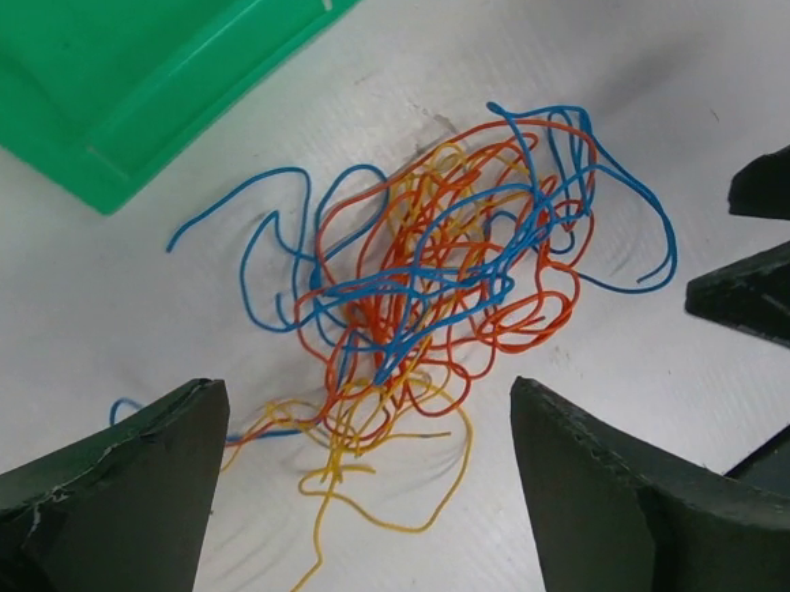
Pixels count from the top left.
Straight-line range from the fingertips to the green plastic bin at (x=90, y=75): 6.5 in.
